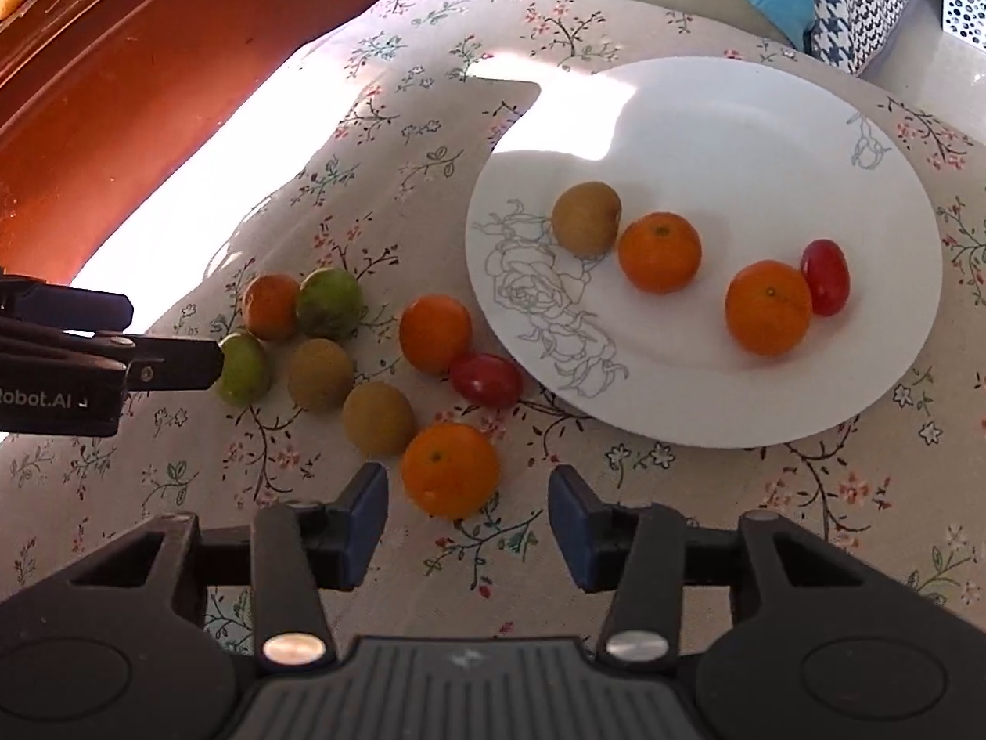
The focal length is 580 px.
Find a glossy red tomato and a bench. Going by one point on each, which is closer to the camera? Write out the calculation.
Glossy red tomato: pixel (485, 379), depth ≈ 20.8 cm
Bench: pixel (147, 102), depth ≈ 33.7 cm
Comparison: 20.8 < 33.7
Closer to the camera: glossy red tomato
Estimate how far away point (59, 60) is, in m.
0.271
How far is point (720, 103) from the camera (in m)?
0.250
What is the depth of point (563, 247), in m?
0.239
